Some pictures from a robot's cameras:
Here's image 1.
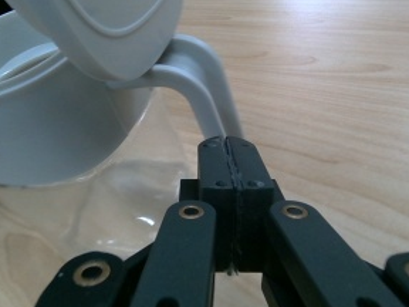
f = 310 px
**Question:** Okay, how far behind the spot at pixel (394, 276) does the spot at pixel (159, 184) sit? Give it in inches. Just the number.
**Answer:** 5.0

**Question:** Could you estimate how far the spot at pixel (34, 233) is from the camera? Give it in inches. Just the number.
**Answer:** 7.1

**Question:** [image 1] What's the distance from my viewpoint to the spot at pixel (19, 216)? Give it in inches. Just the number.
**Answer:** 7.6

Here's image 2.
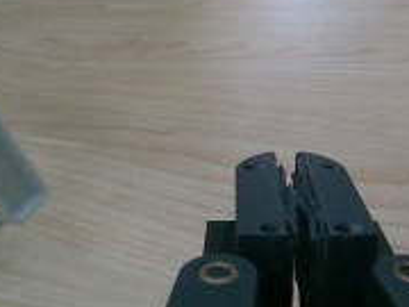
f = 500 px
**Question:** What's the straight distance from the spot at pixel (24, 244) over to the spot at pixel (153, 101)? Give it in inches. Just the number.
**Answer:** 4.5

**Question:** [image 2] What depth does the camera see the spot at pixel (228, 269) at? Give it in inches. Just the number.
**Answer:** 2.8

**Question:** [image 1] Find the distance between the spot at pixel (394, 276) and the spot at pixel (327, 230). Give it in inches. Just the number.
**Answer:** 0.5

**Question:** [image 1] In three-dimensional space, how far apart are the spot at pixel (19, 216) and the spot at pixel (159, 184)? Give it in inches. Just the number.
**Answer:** 3.7

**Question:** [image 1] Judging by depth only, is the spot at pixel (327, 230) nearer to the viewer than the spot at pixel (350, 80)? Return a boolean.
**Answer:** True

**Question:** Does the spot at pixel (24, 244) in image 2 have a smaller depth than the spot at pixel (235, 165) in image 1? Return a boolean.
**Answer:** False

